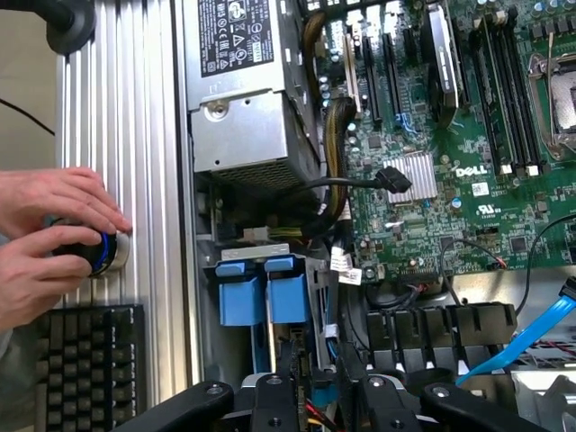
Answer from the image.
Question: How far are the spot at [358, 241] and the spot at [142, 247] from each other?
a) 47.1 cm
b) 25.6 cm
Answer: b

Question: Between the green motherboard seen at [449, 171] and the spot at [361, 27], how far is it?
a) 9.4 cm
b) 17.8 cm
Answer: b

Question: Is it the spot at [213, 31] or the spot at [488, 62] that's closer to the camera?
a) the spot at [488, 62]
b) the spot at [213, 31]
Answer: b

